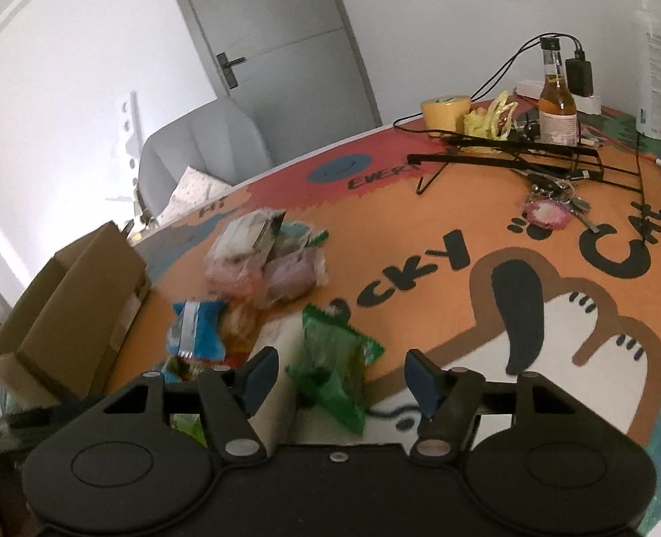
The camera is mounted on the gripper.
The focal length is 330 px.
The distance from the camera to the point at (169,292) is 34.8 centimetres.
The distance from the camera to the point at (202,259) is 37.8 centimetres.
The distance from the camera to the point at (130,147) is 156.6 centimetres.
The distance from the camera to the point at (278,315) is 25.4 centimetres.
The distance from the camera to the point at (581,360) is 13.8 centimetres.
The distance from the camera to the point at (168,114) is 160.1 centimetres.
